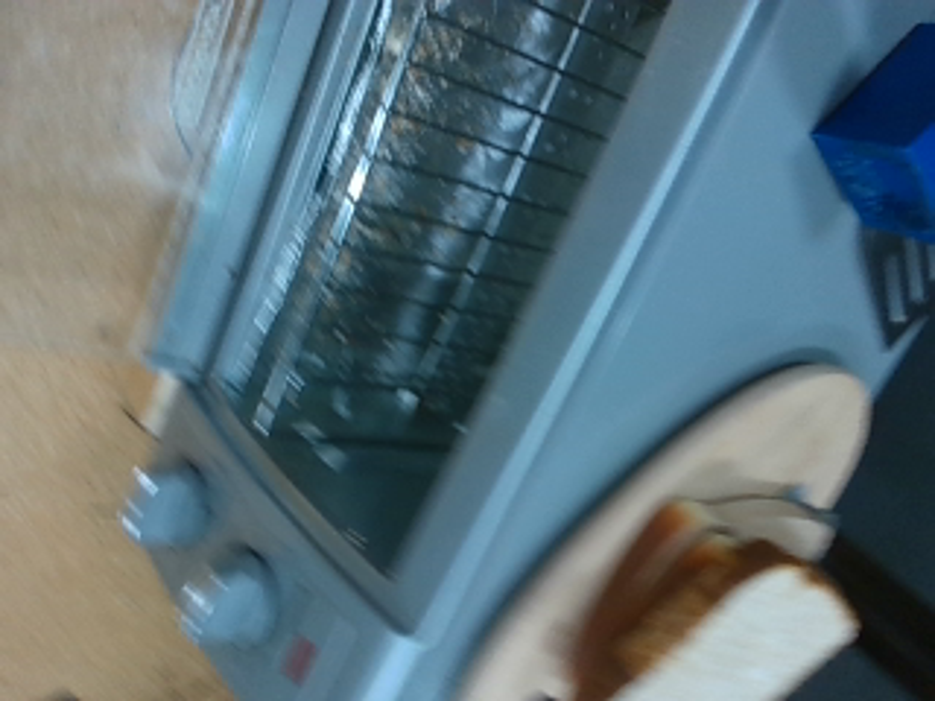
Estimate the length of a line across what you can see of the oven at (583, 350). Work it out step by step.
Physical size ≈ 32.3 cm
Edge pixels: (147, 350), (901, 350)
Size in the image = 901 − 147 = 754 px
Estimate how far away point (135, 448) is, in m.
0.500
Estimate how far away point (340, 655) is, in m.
0.323
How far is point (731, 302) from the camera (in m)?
0.297
